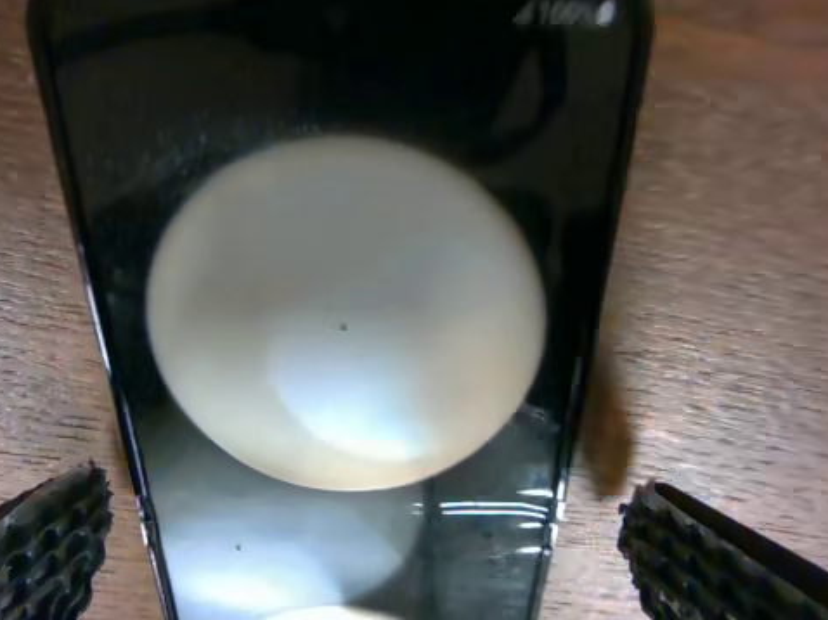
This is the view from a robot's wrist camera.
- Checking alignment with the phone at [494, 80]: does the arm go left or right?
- right
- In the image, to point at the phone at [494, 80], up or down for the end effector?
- up
